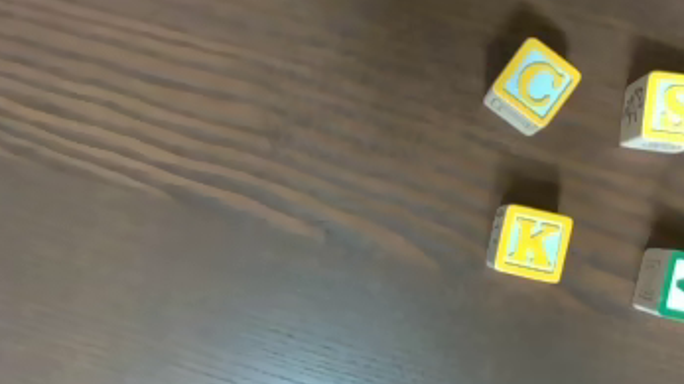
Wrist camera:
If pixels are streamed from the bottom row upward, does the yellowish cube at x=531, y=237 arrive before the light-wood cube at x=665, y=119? Yes.
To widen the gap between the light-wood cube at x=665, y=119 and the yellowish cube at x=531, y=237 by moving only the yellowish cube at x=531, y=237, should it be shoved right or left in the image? Left.
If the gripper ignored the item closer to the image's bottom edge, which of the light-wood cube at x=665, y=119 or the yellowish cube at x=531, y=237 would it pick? The light-wood cube.
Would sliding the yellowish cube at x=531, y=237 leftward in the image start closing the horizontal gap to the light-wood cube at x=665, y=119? No.
